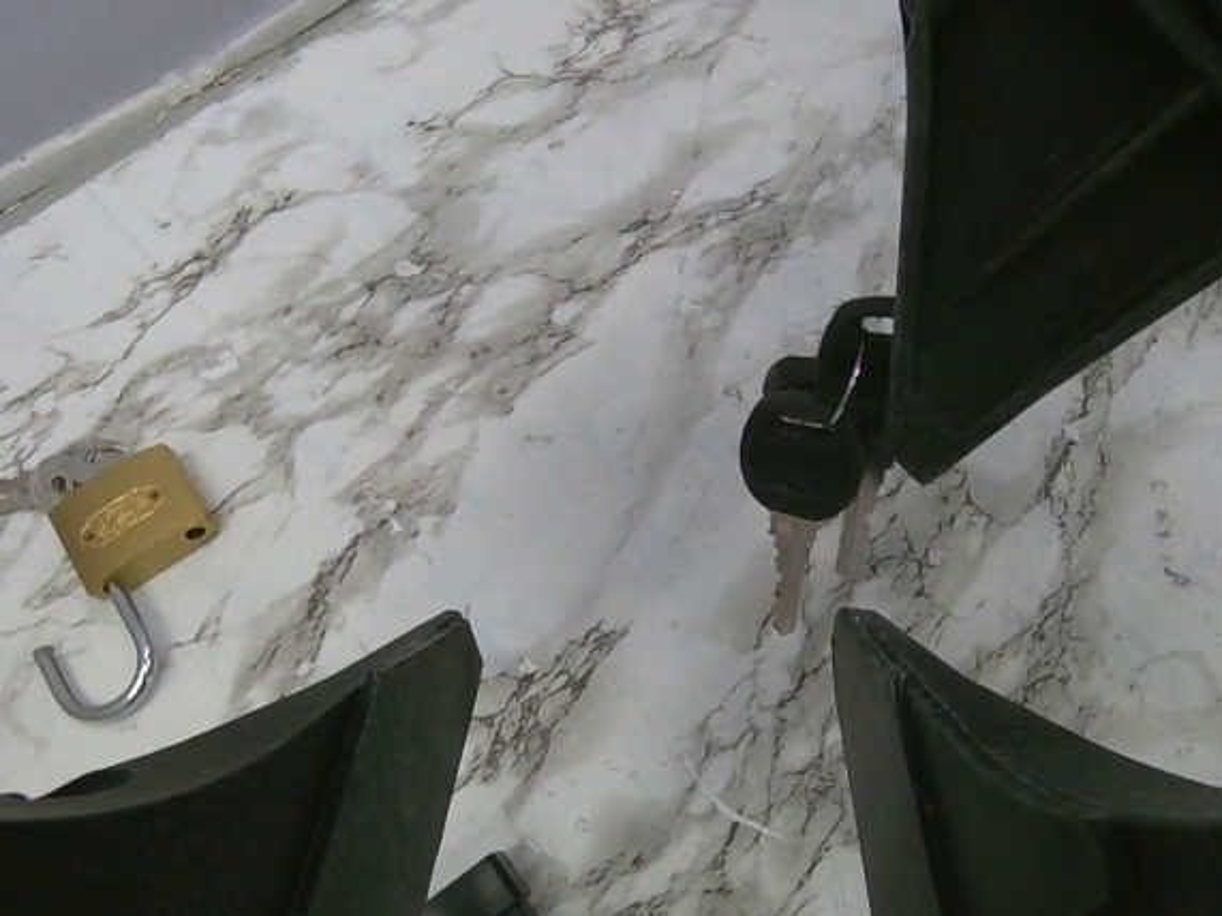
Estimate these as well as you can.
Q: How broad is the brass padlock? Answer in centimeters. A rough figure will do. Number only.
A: 5
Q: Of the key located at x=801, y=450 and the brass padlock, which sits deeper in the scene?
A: brass padlock
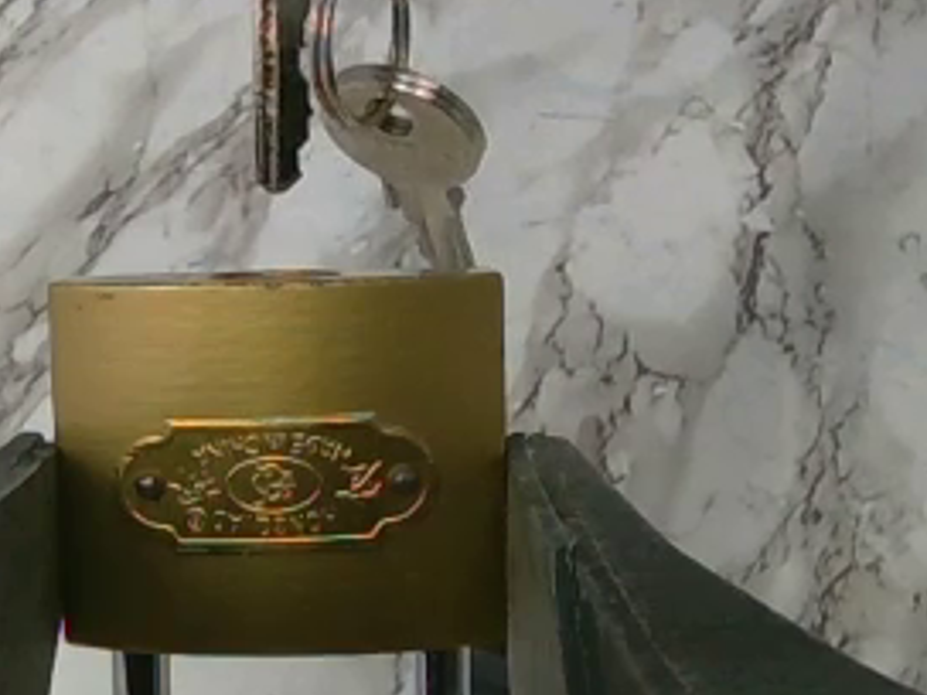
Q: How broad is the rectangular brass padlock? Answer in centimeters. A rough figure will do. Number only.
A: 5
